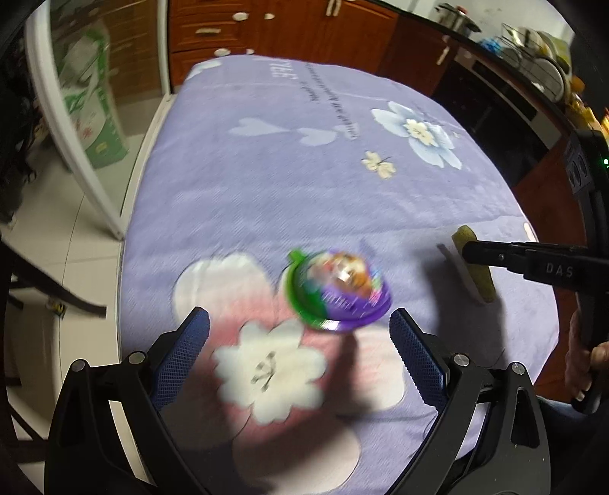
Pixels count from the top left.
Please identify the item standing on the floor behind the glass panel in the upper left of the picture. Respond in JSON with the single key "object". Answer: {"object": "white and green bag"}
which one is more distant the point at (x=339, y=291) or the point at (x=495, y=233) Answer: The point at (x=495, y=233).
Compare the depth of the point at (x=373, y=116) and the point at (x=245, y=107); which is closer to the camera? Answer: The point at (x=245, y=107).
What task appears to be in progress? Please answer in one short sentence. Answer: Two grippers appear to be handling items over a cloth-covered table, possibly to pick up the colourful object.
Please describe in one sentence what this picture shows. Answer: A gripper's two jaws reach over a table covered with a floral lavender cloth, on which a colourful green and purple object sits, while another gripper device holds a yellowish-green item at the right in a kitchen.
